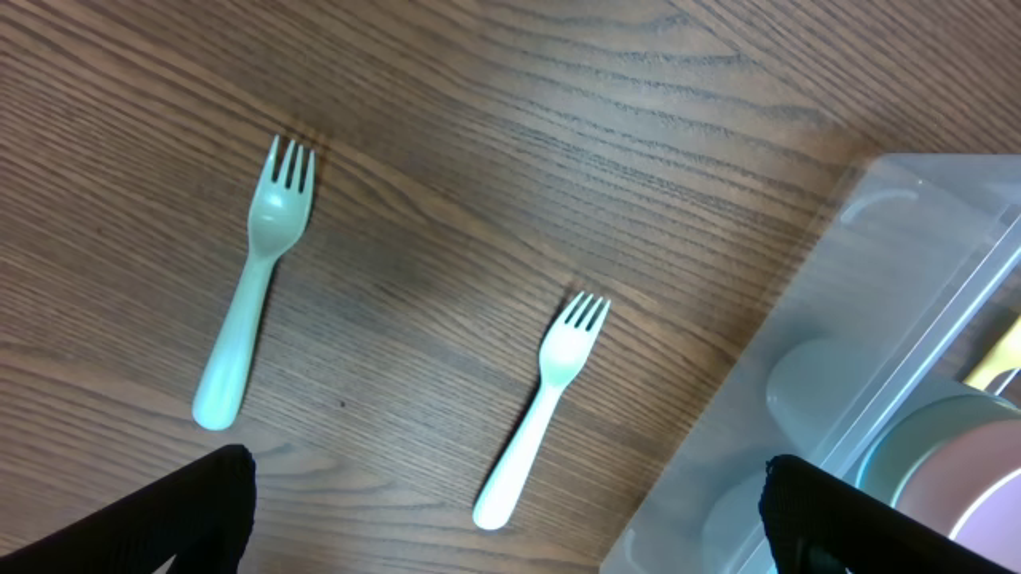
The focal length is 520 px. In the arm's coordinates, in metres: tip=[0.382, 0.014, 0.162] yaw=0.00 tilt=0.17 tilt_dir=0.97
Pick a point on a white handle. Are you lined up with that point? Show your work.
White handle: pixel (504, 485)
Where the gripper would land: (478, 249)
Gap right in the picture: about 0.014 m
Gap up in the picture: about -0.138 m
Picture right, in the arm's axes = (cos(yaw), sin(yaw)) = (cos(0.00), sin(0.00)) = (1.000, 0.000)
Picture up, in the arm's axes = (-sin(yaw), cos(yaw)) = (0.000, 1.000)
Move = gap right * picture right + gap up * picture up = 0.014 * (1.000, 0.000) + (-0.138) * (0.000, 1.000) = (0.014, -0.138) m
Goal = tip + move = (0.382, 0.014) + (0.014, -0.138) = (0.396, -0.124) m
Length of the move = sqrt(0.014^2 + (-0.138)^2) = 0.139 m
Lined up (within 0.02 m)? 0.139 >= 0.02, so no
